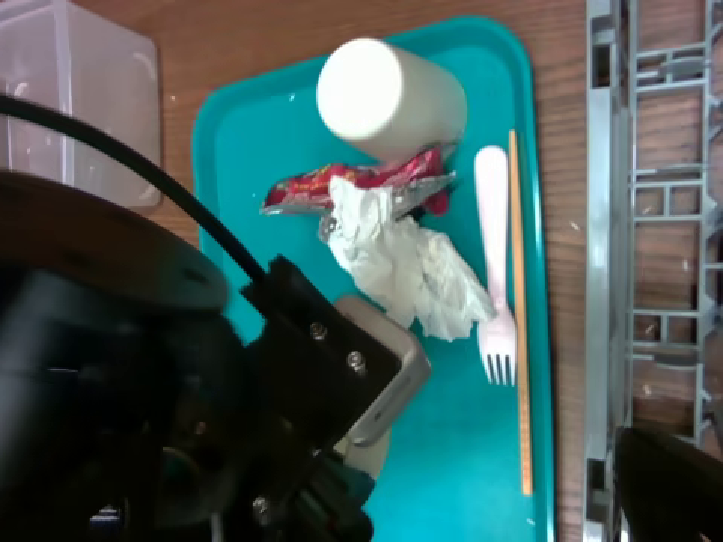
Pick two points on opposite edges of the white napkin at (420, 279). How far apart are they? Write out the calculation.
True span ≈ 12.2 cm
Opposite edges: (332, 198), (472, 326)
Span in pixels = √((472 − 332)² + (326 − 198)²) = 190 px
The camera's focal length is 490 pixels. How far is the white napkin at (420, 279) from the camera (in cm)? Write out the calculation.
Depth = focal length × true span / span in pixels = 490 × 12.2 / 190 = 31.5 cm
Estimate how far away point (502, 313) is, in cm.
31.8
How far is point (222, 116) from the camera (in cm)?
44.0
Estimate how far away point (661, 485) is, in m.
0.08
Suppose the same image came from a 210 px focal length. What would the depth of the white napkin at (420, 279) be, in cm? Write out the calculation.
Depth = focal length × true span / span in pixels = 210 × 12.2 / 190 = 13.5 cm
